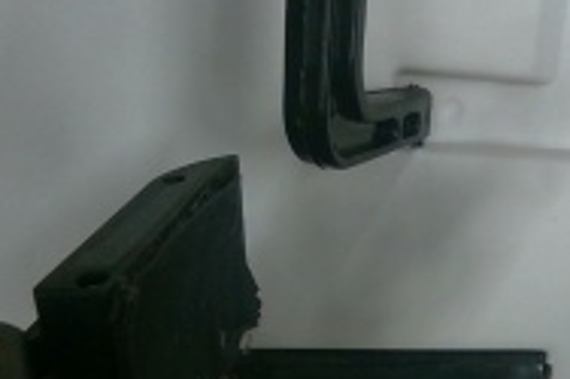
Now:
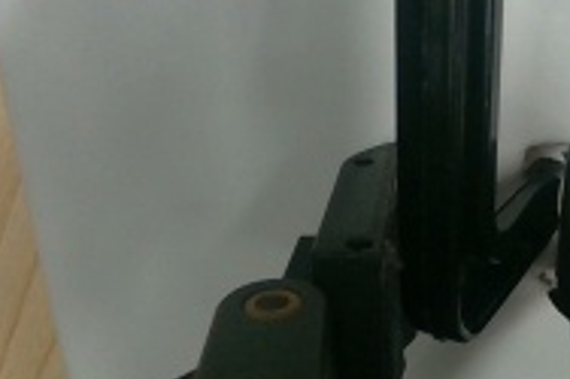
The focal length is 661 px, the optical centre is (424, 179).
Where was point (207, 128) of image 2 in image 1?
[123, 41]
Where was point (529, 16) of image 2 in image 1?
out of view
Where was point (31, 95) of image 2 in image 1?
out of view
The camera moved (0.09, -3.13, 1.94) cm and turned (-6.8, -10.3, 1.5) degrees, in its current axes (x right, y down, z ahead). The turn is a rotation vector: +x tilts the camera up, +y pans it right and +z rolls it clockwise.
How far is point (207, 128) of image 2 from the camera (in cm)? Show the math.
Match in image 1: (123, 41)
Lens distortion: small
Corrected for the turn = (123, 41) rotated by (6.8, 10.3, -1.5) degrees = (246, -26)
Shift in y = -26 − 128 = -154 px
Pixels from centre = -26 − 179 = -205 px
Depth = (focal length × move down − pixels from centre × move ahead) / shift = (661 × (-3.13) − (-205) × 1.94) / (-154) = (-2068.93 − (-397.7)) / (-154) = -1671.23 / (-154) = 10.9 cm
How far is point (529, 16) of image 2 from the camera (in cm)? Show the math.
Match in image 1: out of view, so can't triangulate
Estimated depth ≈ 10.3 cm
